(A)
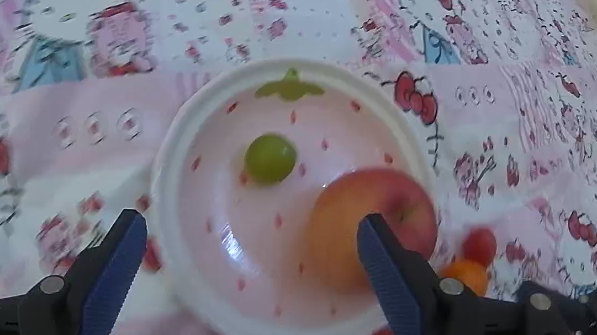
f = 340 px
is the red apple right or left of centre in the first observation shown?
right
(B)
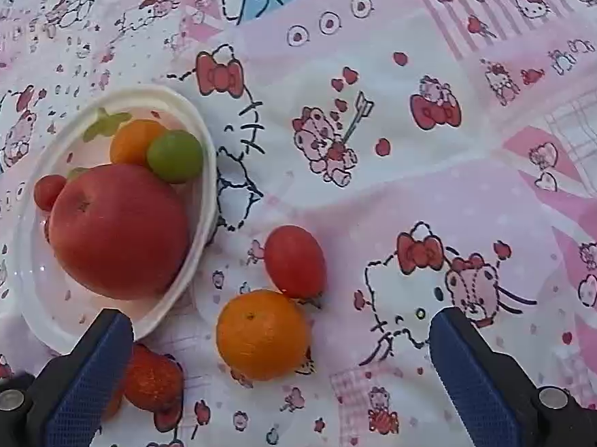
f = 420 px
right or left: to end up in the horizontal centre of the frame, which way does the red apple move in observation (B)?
right
